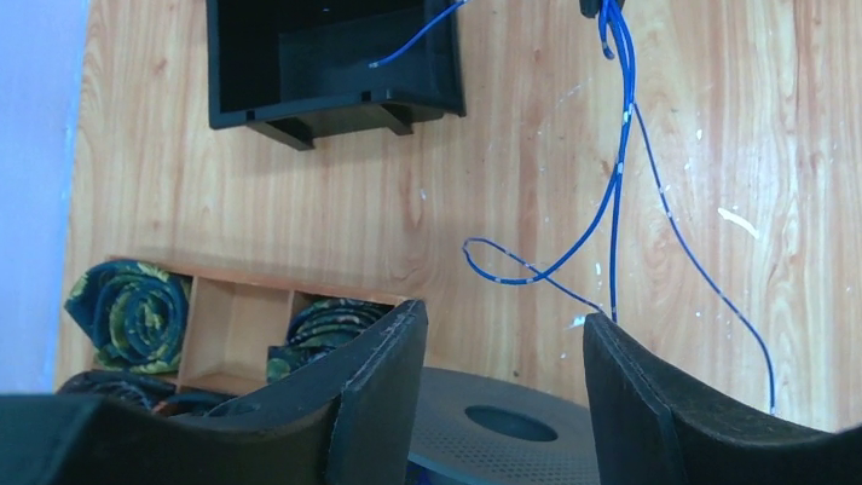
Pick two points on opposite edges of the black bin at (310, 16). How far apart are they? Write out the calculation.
True span ~ 18.3 cm
Edge pixels: (209, 56), (458, 50)
Apparent span = sqrt((458 - 209)**2 + (56 - 50)**2) = 249 px
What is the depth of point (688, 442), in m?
0.063
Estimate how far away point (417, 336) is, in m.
0.135
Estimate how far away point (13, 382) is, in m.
0.449
